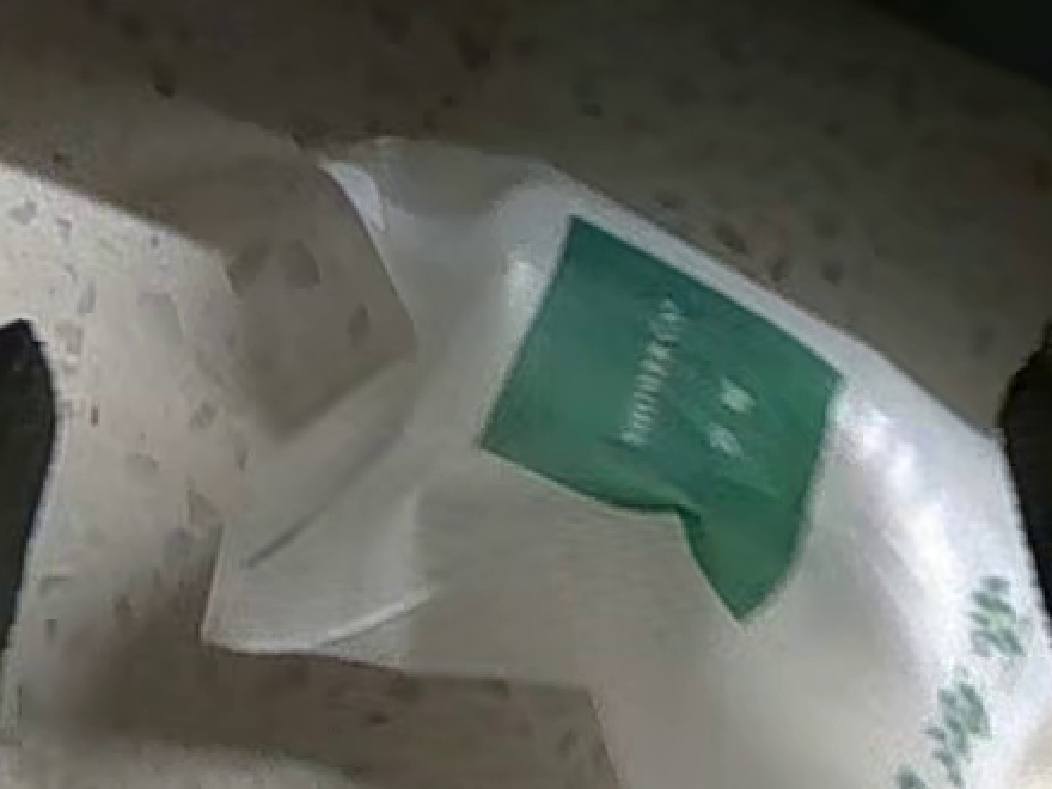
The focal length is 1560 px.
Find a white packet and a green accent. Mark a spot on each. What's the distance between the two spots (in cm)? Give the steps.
White packet: pixel (644, 503), depth ≈ 12.0 cm
Green accent: pixel (663, 395), depth ≈ 12.2 cm
Difference in the image plane ≈ 0.9 cm
Depth difference = 12.2 - 12.0 = 0.2 cm
Distance = √(difference in the image plane² + depth difference²) = √(0.9² + 0.2²) = 0.9 cm
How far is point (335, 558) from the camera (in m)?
0.122
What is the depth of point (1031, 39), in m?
0.149
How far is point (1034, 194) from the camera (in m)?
0.164
